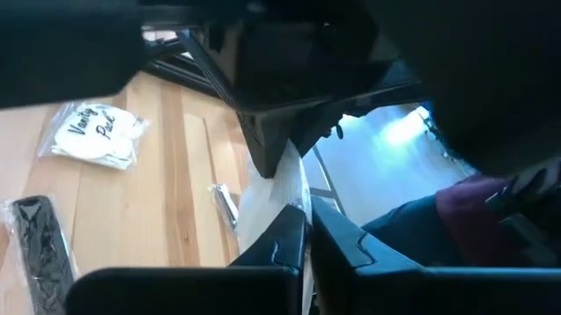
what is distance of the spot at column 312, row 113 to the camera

12.1 centimeters.

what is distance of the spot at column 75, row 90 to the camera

4.8 centimeters.

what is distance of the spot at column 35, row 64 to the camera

4.3 centimeters.

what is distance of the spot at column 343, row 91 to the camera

9.8 centimeters.

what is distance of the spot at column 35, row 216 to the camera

27.2 centimeters.

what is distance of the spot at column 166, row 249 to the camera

33.1 centimeters.

